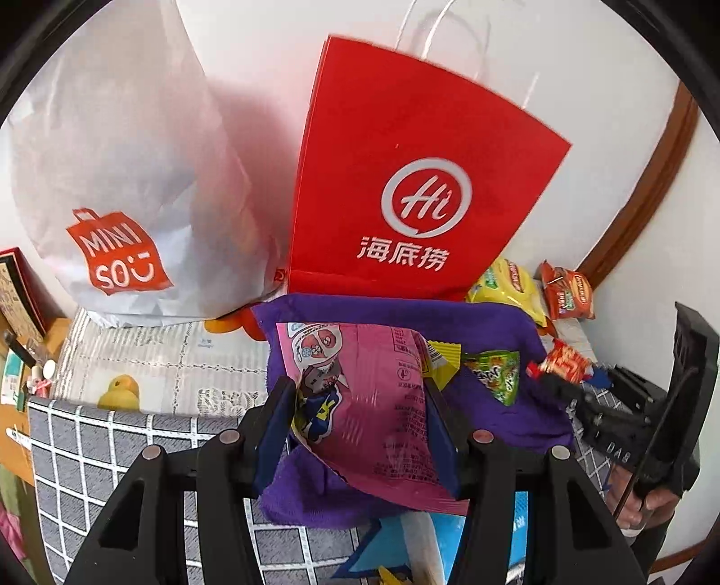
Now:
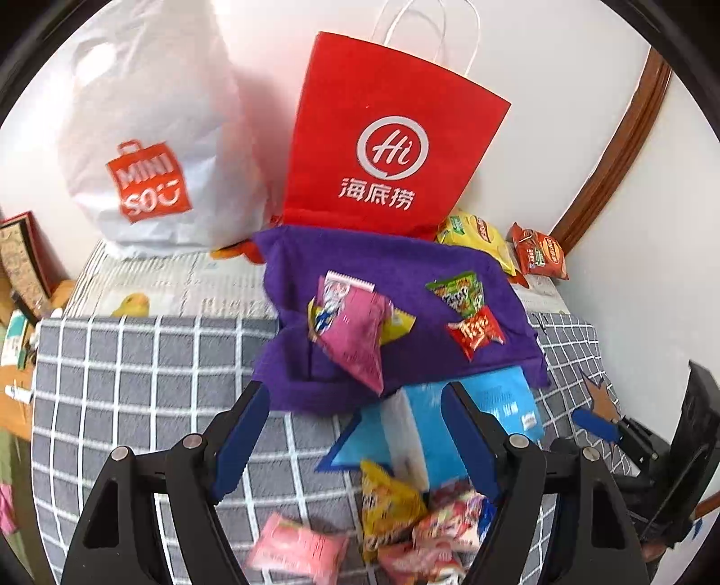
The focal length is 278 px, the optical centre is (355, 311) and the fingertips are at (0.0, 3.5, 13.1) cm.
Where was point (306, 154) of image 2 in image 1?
[315, 208]
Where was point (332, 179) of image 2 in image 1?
[349, 239]
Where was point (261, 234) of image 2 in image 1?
[261, 308]
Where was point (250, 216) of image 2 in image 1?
[248, 285]
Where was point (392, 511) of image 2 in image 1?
out of view
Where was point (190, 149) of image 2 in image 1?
[156, 217]
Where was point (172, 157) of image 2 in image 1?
[136, 227]
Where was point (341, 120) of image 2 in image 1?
[361, 164]
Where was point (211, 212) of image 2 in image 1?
[196, 287]
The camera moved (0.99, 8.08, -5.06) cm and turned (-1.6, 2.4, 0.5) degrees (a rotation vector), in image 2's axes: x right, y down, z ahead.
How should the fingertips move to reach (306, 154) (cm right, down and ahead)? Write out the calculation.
In image 1: (315, 208)
Lens distortion: too large to triangulate
Estimated depth ≈ 26.7 cm
Right of the camera ≈ -5.4 cm
Down from the camera ≈ -17.3 cm
Offset = (right, down, depth) − fingertips = (-5.4, -17.3, 26.7) − (0.0, 3.5, 13.1) = (-5.4, -20.8, 13.6) cm
Is that point where the fingertips would close? no
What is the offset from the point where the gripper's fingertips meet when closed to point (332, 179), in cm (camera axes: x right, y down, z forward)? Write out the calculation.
In image 1: (349, 239)
Lens distortion: too large to triangulate
Estimated depth ≈ 30.1 cm
Right of the camera ≈ -2.7 cm
Down from the camera ≈ -15.6 cm
Offset = (right, down, depth) − fingertips = (-2.7, -15.6, 30.1) − (0.0, 3.5, 13.1) = (-2.7, -19.1, 17.0) cm
Is that point where the fingertips would close? no
